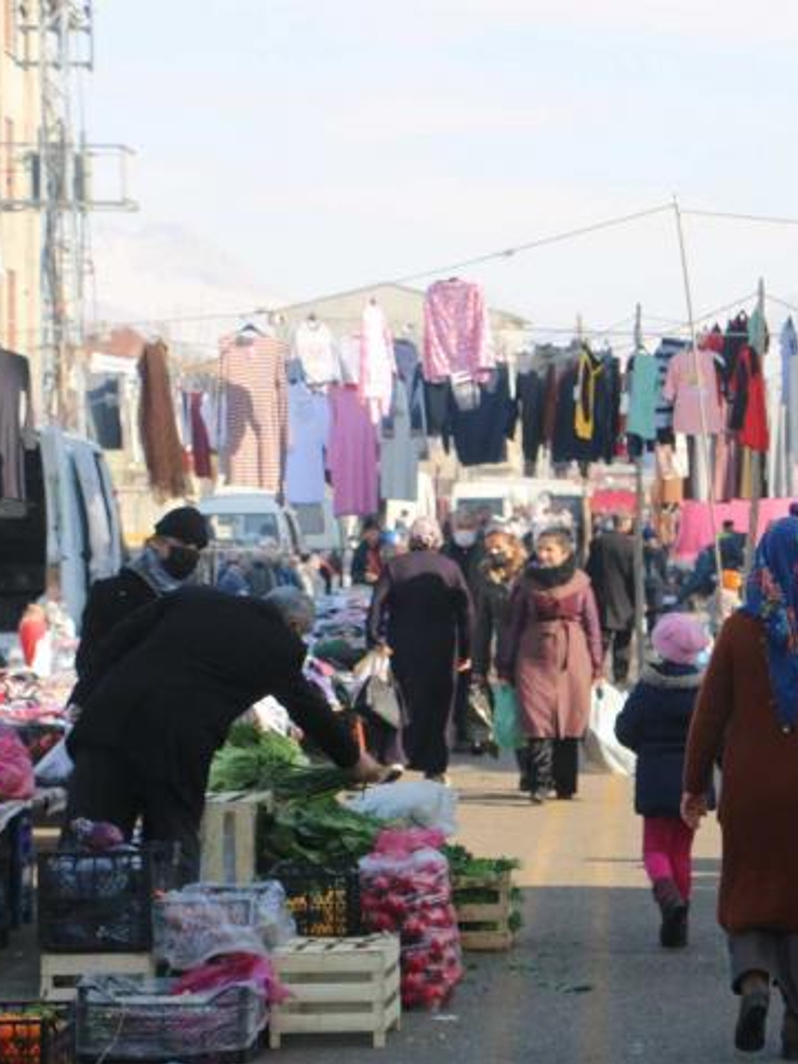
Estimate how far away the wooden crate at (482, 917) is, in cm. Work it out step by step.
Opposite edges: (485, 879), (485, 952)
Physical size ≈ 33.9 cm
Size in the image = 952 - 879 = 73 px
Focal length ≈ 2770 px
Depth = focal length × physical size / size in the image = 2770 × 33.9 / 73 = 1286.3 cm
